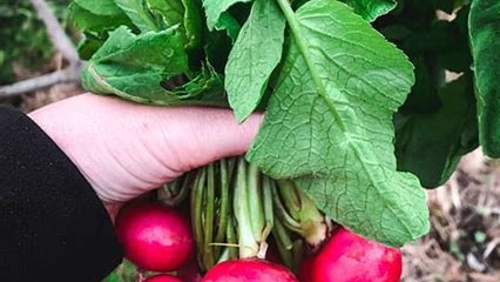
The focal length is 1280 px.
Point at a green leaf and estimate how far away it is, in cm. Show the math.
Position in the image: (343, 123)
Edges: (310, 1), (376, 239)
Size in the image = √((376 − 310)² + (239 − 1)²) = 247 px
Real size ≈ 8.6 cm
Depth = focal length × real size / size in the image = 1280 × 8.6 / 247 = 44.6 cm
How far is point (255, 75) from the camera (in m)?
0.44
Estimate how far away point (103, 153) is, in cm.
50.5
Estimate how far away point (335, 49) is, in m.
0.45
